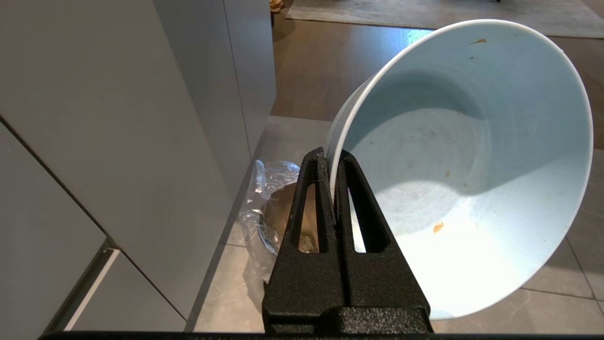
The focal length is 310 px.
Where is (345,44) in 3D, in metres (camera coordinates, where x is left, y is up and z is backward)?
(-0.243, 0.712, -1.655)

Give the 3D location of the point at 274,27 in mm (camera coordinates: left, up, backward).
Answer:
(152, 865, -1786)

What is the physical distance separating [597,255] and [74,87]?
1210 mm

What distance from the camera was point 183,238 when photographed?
0.570 metres

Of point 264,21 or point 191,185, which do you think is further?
point 264,21

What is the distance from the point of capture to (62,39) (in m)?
0.279

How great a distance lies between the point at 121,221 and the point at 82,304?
0.100 m

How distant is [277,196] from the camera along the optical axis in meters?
0.619

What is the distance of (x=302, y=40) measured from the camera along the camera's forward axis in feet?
5.498

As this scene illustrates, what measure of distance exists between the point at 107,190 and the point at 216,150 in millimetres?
322

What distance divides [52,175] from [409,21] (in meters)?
2.034

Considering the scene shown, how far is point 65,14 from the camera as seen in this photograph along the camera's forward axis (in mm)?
280

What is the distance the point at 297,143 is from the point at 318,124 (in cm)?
13.8

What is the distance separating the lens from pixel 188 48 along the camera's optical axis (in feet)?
1.624

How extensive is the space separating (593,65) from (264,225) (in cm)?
197.1

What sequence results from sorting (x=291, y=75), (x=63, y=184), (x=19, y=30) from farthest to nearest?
(x=291, y=75) → (x=63, y=184) → (x=19, y=30)

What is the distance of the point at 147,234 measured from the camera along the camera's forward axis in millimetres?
455

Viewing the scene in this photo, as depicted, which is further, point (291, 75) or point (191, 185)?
point (291, 75)

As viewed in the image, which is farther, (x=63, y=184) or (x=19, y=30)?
(x=63, y=184)

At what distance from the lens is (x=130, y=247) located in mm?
418

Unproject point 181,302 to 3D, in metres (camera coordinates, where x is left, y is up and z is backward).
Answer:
(0.232, -0.246, -0.595)

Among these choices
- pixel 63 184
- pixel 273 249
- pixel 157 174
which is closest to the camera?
pixel 63 184

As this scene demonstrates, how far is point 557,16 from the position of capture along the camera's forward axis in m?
1.935
